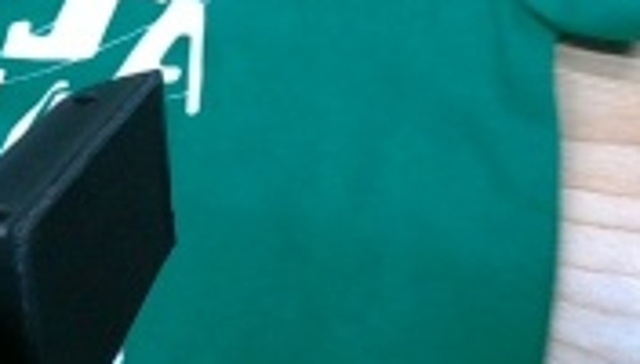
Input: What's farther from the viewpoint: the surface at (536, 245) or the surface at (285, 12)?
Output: the surface at (285, 12)
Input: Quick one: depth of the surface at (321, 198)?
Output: 7.0 inches
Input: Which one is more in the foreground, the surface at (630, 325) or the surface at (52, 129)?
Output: the surface at (52, 129)
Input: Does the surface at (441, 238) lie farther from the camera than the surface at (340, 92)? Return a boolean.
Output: false
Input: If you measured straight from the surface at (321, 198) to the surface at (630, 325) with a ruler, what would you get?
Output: 2.7 inches
